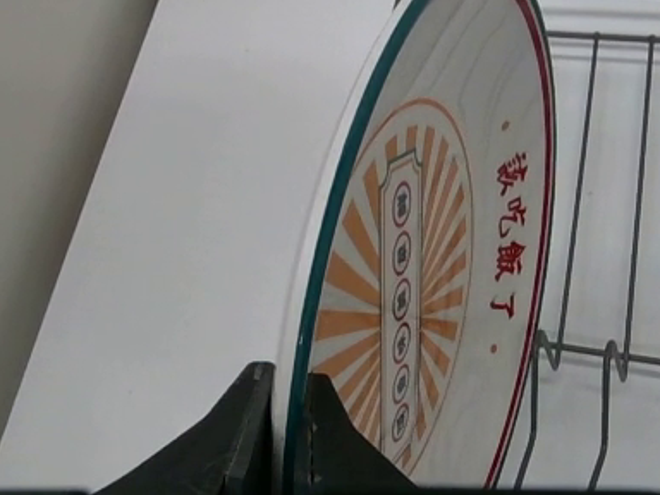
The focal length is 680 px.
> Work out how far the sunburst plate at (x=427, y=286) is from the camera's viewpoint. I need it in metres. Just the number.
0.206
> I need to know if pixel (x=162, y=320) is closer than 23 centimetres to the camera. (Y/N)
N
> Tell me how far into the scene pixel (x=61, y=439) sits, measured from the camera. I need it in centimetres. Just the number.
37.5
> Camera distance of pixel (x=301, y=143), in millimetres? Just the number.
433
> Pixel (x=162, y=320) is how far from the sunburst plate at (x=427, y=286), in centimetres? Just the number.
23.2
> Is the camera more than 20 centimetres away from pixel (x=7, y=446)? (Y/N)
Y
